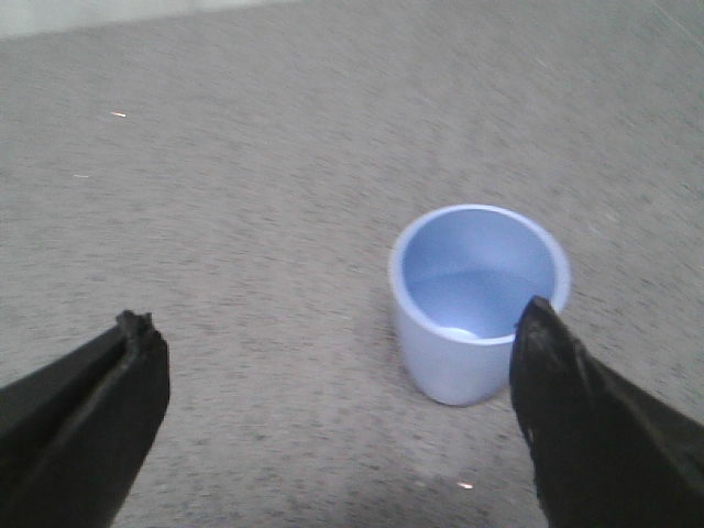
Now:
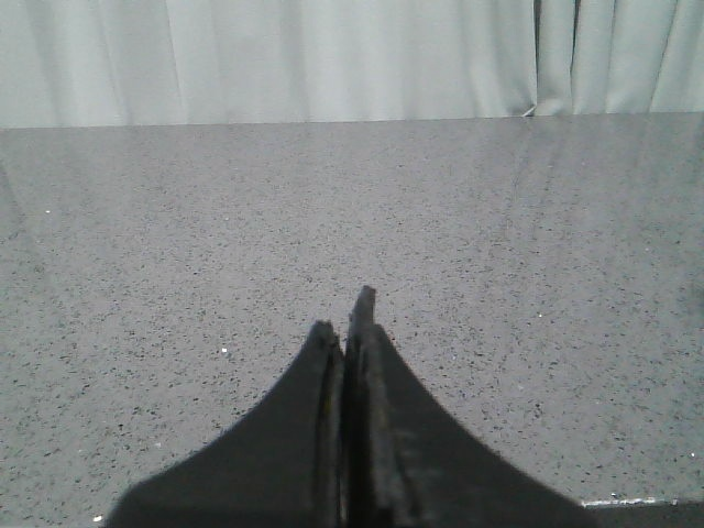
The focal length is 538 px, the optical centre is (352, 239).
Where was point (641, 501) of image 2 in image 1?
out of view
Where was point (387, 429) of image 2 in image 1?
on the gripper
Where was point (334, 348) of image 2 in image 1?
on the gripper
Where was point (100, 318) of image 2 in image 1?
out of view
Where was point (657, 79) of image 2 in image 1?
out of view
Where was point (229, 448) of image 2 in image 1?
on the gripper
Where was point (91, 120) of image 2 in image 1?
out of view
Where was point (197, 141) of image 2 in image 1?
[39, 66]
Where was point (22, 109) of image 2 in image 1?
out of view
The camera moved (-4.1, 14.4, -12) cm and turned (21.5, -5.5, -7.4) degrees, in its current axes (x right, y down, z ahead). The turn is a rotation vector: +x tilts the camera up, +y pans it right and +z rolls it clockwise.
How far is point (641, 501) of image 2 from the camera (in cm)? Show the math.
Match in image 1: out of view, so can't triangulate
Depth by eye ≈ 26.5 cm
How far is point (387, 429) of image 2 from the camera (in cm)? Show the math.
Match in image 1: it moves with the camera, so can't triangulate
Depth by eye ≈ 7.6 cm
